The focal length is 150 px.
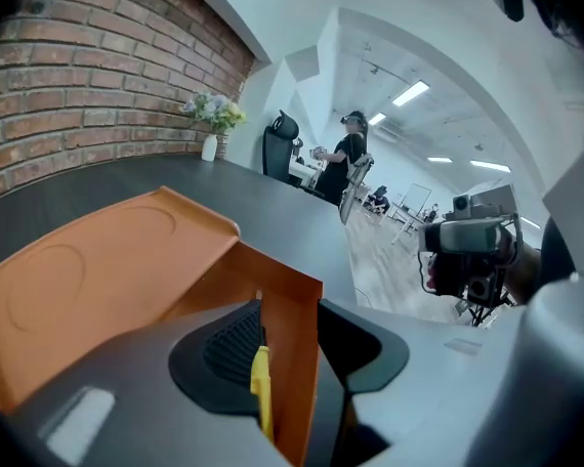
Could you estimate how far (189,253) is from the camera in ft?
0.396

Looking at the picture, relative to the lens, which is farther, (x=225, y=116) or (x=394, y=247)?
(x=394, y=247)

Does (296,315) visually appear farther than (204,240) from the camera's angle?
Yes

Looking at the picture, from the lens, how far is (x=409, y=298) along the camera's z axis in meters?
1.626

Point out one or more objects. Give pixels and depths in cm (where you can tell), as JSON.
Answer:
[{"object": "yellow handle", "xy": [261, 378]}, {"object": "box", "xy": [290, 364], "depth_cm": 13.4}]

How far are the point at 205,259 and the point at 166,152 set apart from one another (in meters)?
0.685

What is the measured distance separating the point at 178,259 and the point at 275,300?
0.127 metres

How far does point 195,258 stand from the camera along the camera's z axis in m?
0.120

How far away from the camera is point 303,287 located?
0.187m

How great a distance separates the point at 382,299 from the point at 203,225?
6.021 ft

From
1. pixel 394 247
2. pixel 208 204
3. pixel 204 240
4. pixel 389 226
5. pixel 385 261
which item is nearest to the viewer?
pixel 204 240

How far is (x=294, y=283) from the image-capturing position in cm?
18.7

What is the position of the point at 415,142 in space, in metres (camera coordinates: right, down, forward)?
(3.966, -2.854, 3.725)

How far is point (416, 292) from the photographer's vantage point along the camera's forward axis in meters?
1.800

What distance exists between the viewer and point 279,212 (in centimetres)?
43.1

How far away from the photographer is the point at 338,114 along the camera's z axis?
12.287ft

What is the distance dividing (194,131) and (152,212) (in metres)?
0.711

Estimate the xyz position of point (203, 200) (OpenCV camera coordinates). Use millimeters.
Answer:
(-208, -78, 326)
